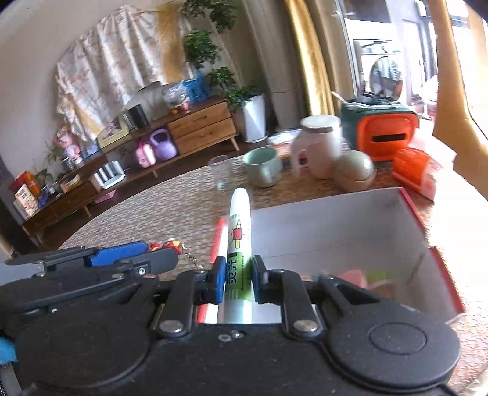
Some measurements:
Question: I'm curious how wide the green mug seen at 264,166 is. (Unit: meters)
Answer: Roughly 0.089 meters

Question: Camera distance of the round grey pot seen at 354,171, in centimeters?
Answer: Roughly 40.2 centimeters

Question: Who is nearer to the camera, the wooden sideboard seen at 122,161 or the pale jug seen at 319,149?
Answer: The pale jug

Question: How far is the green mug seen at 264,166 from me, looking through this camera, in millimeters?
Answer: Roughly 493 millimeters

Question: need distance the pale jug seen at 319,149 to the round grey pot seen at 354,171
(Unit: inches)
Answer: Roughly 3.7 inches

